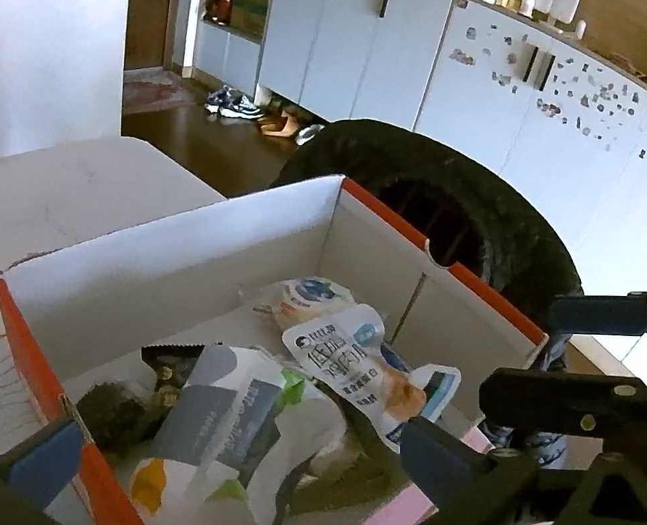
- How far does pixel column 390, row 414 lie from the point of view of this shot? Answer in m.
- ~0.29 meters.
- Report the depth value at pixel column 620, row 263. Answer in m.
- ~1.59 meters.
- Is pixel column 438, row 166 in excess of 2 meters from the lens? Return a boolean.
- False
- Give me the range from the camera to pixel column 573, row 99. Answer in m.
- ~1.53 meters.
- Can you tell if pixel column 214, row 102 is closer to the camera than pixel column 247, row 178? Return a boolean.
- False
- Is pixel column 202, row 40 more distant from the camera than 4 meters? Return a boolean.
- False
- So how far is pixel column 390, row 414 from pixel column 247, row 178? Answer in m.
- ~1.96 meters.
